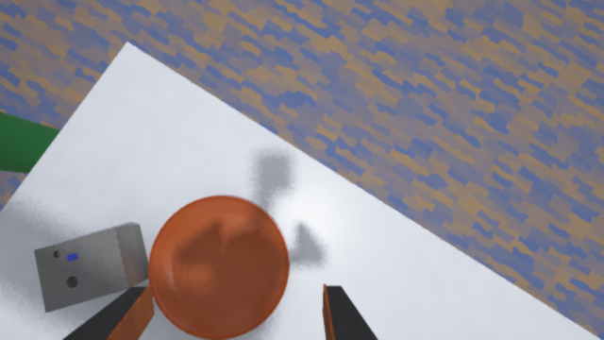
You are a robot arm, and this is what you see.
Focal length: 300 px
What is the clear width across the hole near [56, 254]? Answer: 7 mm
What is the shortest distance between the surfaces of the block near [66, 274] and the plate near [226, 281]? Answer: 4 mm
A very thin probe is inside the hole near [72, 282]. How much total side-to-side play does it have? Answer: 12 mm
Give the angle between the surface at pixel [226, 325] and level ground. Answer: 26°
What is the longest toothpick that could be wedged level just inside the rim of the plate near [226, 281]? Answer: 159 mm
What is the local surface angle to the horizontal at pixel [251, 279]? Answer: 0°
